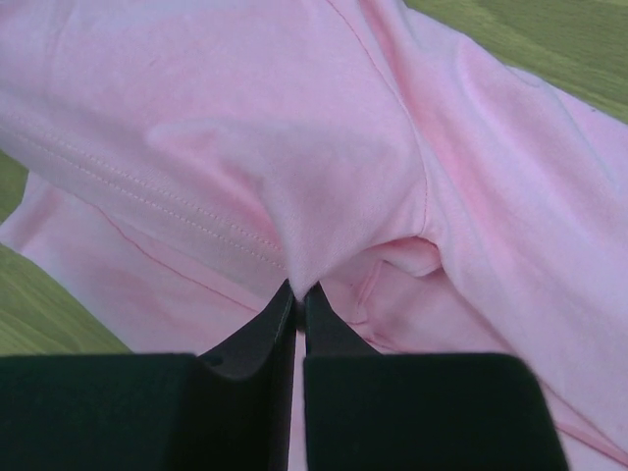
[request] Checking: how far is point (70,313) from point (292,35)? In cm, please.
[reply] In the real scene, point (70,313) and point (292,35) are separated by 22 cm, point to point.
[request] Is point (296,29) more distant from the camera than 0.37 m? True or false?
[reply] False
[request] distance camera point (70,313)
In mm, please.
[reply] The distance between the lens and point (70,313) is 244 mm.
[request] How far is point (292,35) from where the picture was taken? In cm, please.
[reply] From the viewpoint of this photo, point (292,35) is 19 cm away.
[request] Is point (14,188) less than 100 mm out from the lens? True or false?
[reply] False
